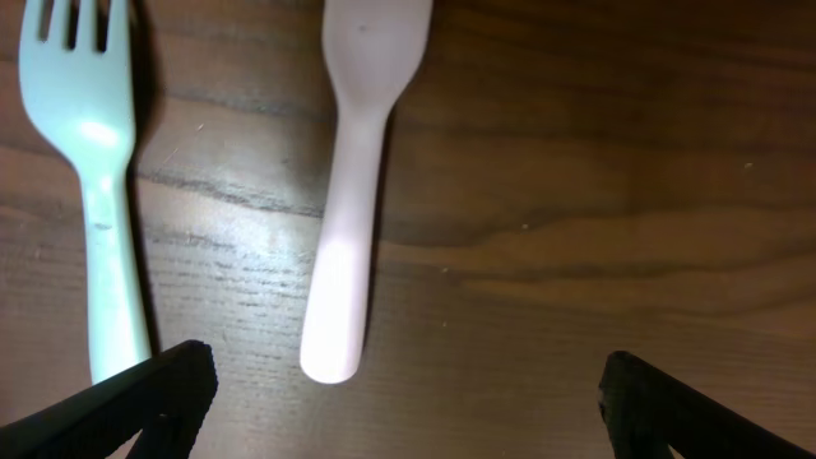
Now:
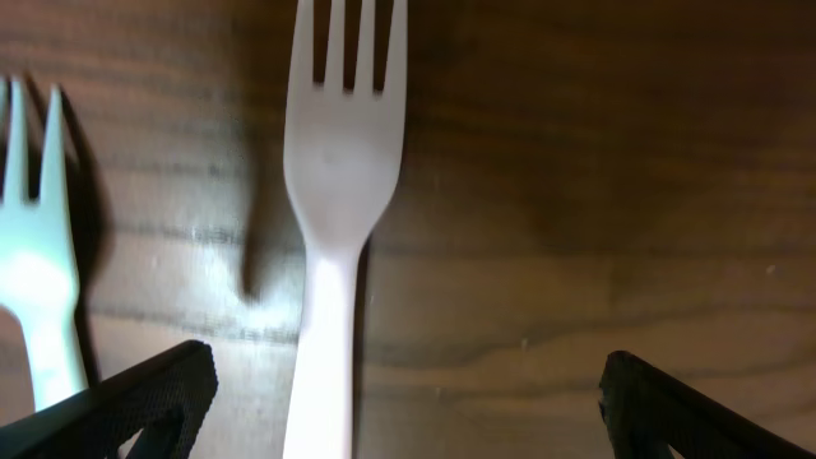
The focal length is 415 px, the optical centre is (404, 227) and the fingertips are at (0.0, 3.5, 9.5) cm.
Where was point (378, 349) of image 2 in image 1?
[394, 226]
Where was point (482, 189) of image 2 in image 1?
[498, 67]
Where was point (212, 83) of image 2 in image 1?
out of view
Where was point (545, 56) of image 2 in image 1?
out of view
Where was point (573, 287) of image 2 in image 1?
[573, 174]
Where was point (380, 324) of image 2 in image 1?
[398, 199]
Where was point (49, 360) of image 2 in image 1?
[101, 214]
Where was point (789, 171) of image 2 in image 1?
[771, 68]
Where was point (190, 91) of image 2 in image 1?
out of view
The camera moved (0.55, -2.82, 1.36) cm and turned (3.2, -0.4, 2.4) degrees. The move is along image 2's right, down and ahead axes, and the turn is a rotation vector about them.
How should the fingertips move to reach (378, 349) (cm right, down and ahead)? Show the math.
In image 1: (394, 226)
Lens distortion: small
Corrected for the turn = (394, 226) rotated by (-3.2, 0.4, -2.4) degrees = (397, 250)
Parallax in y = 250 - 349 = -99 px
Pixels from centre = 250 - 227 = 23 px
Depth = (focal length * move down - pixels from centre * move ahead) / parallax = (415 * (-2.82) - 23 * 1.36) / (-99) = (-1170.3 - 31.28) / (-99) = -1201.58 / (-99) = 12.1 cm
Right of the camera = (x - centre x) * depth / focal length = (378 - 404) * 12.1 / 415 = -0.8 cm
Down from the camera = (y - centre y) * depth / focal length = (349 - 227) * 12.1 / 415 = 3.6 cm
From the fingertips = (right, down, depth) - fingertips = (-0.8, 3.6, 12.1) - (0.0, 3.5, 9.5) = (-0.8, 0.1, 2.6) cm
Between the fingers? no
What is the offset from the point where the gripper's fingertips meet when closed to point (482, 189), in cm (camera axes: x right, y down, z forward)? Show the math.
In image 1: (498, 67)
Lens distortion: small
Corrected for the turn = (498, 67) rotated by (-3.2, 0.4, -2.4) degrees = (493, 89)
Parallax in y = 89 - 189 = -100 px
Pixels from centre = 89 - 227 = -138 px
Depth = (focal length * move down - pixels from centre * move ahead) / parallax = (415 * (-2.82) - (-138) * 1.36) / (-100) = (-1170.3 - (-187.68)) / (-100) = -982.62 / (-100) = 9.8 cm
Right of the camera = (x - centre x) * depth / focal length = (482 - 404) * 9.8 / 415 = 1.8 cm
Down from the camera = (y - centre y) * depth / focal length = (189 - 227) * 9.8 / 415 = -0.9 cm
From the fingertips = (right, down, depth) - fingertips = (1.8, -0.9, 9.8) - (0.0, 3.5, 9.5) = (1.8, -4.4, 0.3) cm
Between the fingers? no
